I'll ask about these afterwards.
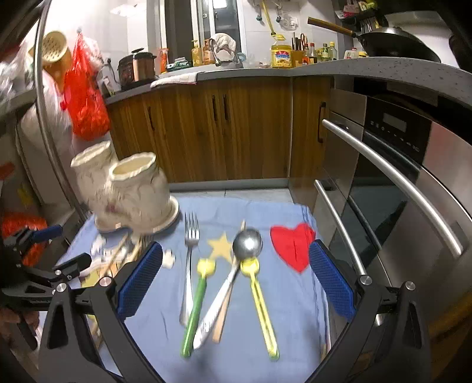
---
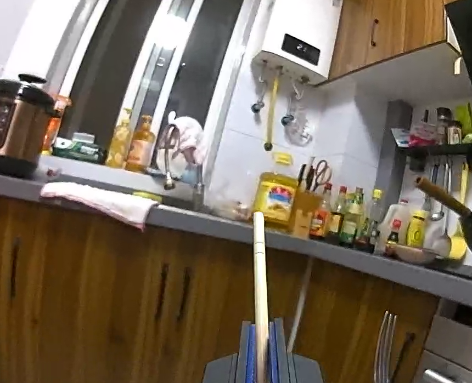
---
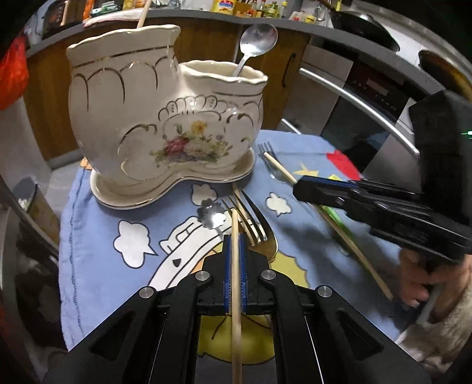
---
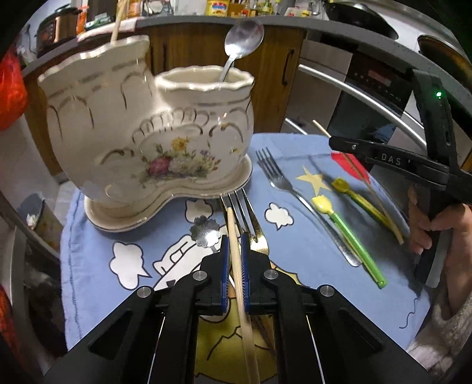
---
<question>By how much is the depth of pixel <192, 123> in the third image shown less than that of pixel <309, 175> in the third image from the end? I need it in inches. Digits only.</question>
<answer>52.5</answer>
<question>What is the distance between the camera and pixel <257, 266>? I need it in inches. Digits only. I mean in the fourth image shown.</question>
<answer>3.4</answer>
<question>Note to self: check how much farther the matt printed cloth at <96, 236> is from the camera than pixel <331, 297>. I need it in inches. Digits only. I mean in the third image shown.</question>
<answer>2.7</answer>
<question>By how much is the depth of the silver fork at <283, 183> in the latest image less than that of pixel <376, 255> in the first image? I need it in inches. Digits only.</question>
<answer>2.7</answer>
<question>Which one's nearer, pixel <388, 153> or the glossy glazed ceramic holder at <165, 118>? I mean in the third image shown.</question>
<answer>glossy glazed ceramic holder at <165, 118></answer>
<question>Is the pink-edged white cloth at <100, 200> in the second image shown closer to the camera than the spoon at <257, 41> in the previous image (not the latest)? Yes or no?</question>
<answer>no</answer>
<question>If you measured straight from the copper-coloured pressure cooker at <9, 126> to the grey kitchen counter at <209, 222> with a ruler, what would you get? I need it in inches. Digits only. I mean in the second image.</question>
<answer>25.5</answer>
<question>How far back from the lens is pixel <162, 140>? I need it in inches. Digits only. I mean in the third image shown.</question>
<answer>4.6</answer>
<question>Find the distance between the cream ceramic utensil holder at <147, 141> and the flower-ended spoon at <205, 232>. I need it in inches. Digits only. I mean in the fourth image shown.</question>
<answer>3.8</answer>
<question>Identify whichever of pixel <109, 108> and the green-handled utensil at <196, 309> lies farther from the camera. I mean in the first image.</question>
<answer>pixel <109, 108></answer>
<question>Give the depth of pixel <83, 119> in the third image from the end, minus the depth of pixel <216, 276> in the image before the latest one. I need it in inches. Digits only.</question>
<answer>52.7</answer>
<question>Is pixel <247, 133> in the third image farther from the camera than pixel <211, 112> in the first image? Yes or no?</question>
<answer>no</answer>
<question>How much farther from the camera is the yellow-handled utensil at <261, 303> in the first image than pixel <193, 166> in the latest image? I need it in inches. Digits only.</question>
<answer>1.4</answer>
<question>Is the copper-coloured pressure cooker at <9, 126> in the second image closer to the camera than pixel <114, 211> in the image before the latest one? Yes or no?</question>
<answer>no</answer>
